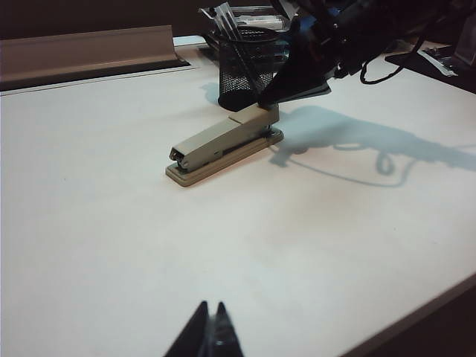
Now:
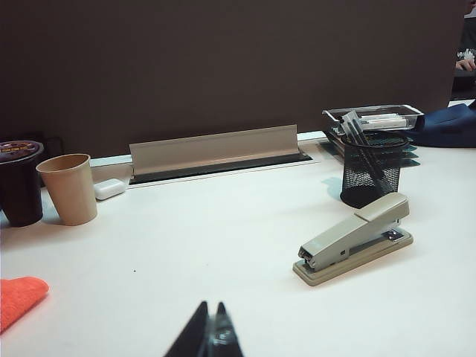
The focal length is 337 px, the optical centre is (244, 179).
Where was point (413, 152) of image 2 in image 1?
[287, 55]
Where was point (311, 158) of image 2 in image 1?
[189, 64]
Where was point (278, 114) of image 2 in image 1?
[149, 12]
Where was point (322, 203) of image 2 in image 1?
[200, 108]
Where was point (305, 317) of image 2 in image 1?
[177, 216]
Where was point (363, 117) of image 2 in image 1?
[240, 17]
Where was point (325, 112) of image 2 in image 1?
[201, 10]
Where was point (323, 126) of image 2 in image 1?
[202, 29]
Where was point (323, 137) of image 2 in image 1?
[203, 43]
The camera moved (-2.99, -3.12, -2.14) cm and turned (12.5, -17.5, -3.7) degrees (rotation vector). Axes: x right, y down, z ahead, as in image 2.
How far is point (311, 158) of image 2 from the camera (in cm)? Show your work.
In image 1: (189, 64)
Lens distortion: small
Without the rotation = (189, 64) rotated by (-12.5, 17.5, 3.7) degrees = (298, 142)
Shift in y = 142 - 158 = -16 px
Pixels from centre = 142 - 179 = -37 px
Depth = (focal length * move down - pixels from centre * move ahead) / shift = (337 * (-3.12) - (-37) * (-2.14)) / (-16) = (-1051.44 - 79.18) / (-16) = -1130.62 / (-16) = 70.7 cm
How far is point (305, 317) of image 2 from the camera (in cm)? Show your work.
In image 1: (177, 216)
Lens distortion: small
Without the rotation = (177, 216) rotated by (-12.5, 17.5, 3.7) degrees = (276, 292)
Shift in x = 276 - 305 = -29 px
Pixels from centre = 276 - 244 = 32 px
Depth = (focal length * move right - pixels from centre * move ahead) / shift = (337 * (-2.99) - 32 * (-2.14)) / (-29) = (-1007.63 - (-68.48)) / (-29) = -939.15 / (-29) = 32.4 cm
